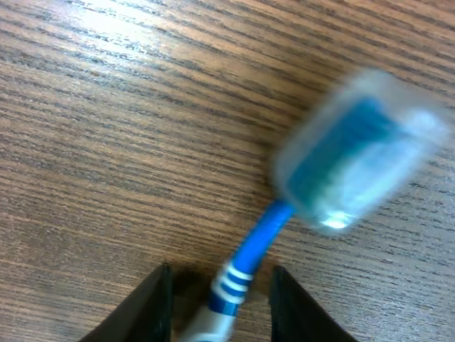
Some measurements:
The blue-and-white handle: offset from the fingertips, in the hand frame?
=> It needs 0.003 m left, 0.016 m down and 0.004 m back.
